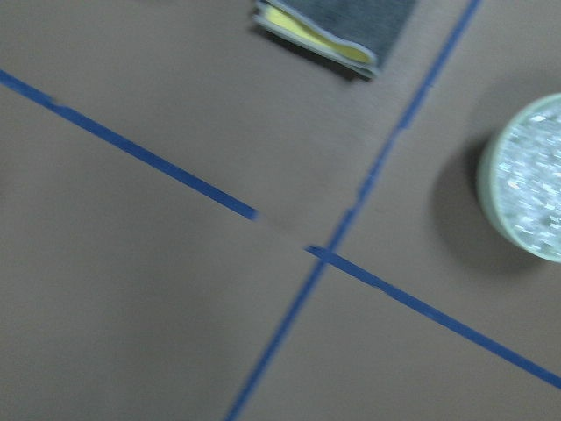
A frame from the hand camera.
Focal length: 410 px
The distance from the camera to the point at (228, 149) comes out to 13.6 inches.
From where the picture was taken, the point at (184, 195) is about 13.5 inches away.
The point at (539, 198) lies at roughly 13.6 inches from the camera.
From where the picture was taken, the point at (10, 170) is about 12.9 inches away.
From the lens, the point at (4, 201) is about 12.9 inches away.
